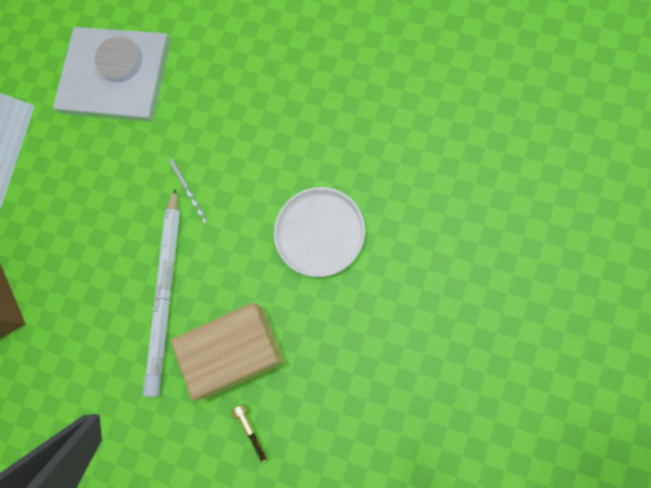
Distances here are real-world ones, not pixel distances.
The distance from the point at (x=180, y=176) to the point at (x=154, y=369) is 13 centimeters.
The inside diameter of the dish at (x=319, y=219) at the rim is 6 centimeters.
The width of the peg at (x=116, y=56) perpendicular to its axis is 3 centimeters.
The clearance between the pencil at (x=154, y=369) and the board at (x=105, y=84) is 6 centimeters.
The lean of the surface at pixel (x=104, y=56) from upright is 90 deg.
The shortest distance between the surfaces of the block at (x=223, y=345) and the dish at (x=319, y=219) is 3 centimeters.
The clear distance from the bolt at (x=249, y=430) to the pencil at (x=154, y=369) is 5 centimeters.
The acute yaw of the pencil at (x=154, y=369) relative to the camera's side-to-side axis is 86 deg.
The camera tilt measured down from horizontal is 75 deg.
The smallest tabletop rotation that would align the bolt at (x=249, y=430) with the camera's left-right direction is 61 deg.
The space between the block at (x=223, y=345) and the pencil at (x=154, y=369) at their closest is 1 centimeter.
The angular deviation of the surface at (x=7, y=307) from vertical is 0 deg.
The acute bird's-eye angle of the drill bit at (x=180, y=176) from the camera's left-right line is 59 deg.
